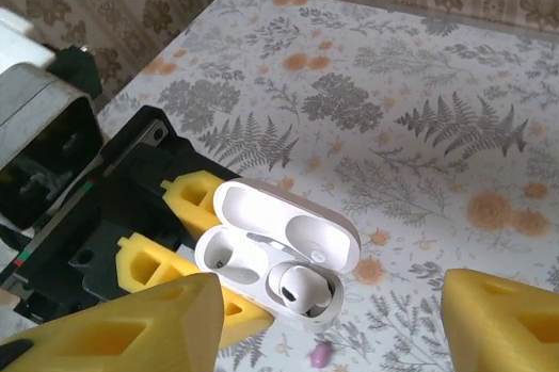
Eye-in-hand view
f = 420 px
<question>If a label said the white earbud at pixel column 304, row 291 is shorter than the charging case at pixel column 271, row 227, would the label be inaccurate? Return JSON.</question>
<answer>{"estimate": "no"}</answer>
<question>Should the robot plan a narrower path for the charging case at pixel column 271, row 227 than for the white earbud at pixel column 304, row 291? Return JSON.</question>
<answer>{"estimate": "no"}</answer>
